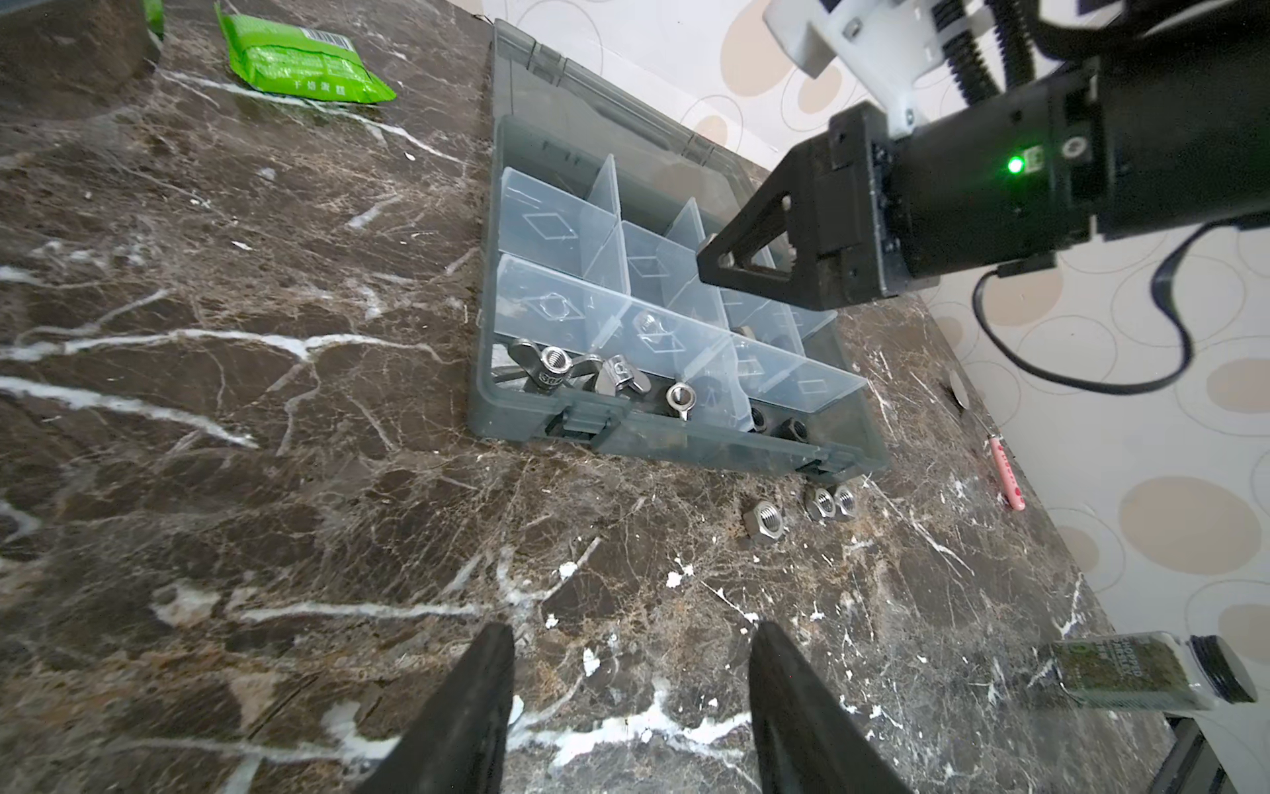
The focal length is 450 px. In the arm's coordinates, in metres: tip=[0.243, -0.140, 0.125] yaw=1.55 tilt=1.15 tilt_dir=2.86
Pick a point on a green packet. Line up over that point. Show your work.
Green packet: pixel (303, 58)
Spot straight below the gripper: (476, 692)
Error right in the picture ≈ -0.161 m
Error up in the picture ≈ 0.290 m
Picture right, in the arm's axes = (cos(yaw), sin(yaw)) = (cos(1.55), sin(1.55)) = (0.021, 1.000)
Picture up, in the arm's axes = (-sin(yaw), cos(yaw)) = (-1.000, 0.021)
Move = error right · picture right + error up · picture up = -0.161 · (0.021, 1.000) + 0.290 · (-1.000, 0.021) = (-0.293, -0.155) m
Target = tip + move = (0.243, -0.140) + (-0.293, -0.155) = (-0.050, -0.295) m
Length of the move = √((-0.293)² + (-0.155)²) = 0.331 m
Lined up already (within 0.02 m)? 0.331 ≥ 0.02, so no
